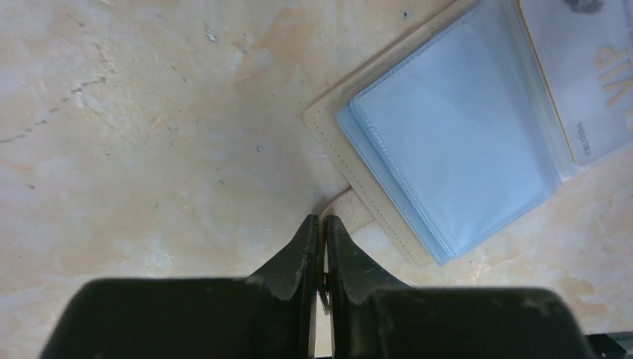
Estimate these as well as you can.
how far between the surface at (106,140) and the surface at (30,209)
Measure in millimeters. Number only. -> 48
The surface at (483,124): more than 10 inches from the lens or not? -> no
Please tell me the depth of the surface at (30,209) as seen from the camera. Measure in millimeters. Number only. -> 134
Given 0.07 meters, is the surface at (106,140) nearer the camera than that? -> no
